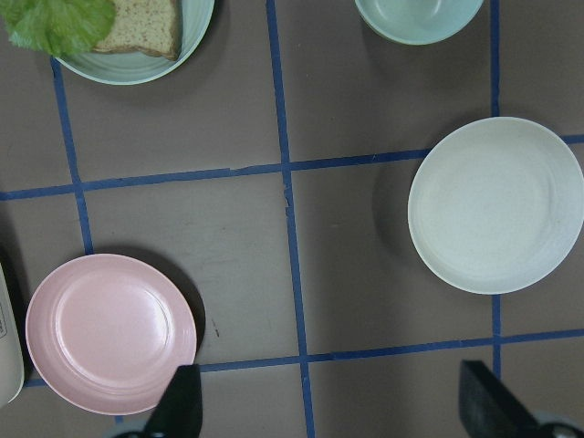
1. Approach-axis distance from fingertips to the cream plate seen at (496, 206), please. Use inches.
The remaining forward travel before the fingers are even with the cream plate seen at (496, 206) is 13.3 inches.
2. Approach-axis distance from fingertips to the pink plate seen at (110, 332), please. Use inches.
The remaining forward travel before the fingers are even with the pink plate seen at (110, 332) is 14.0 inches.
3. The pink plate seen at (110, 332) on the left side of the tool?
yes
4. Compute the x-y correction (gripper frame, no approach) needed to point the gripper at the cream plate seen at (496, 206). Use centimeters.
Aligning the claw with the cream plate seen at (496, 206) in the gripper's own frame takes 22.3 centimeters to the right and 3.8 centimeters up.
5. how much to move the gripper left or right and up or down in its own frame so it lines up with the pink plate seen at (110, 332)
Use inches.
To center the pink plate seen at (110, 332) on the tool axis, the gripper moves 9.5 inches to the left and 4.8 inches down.
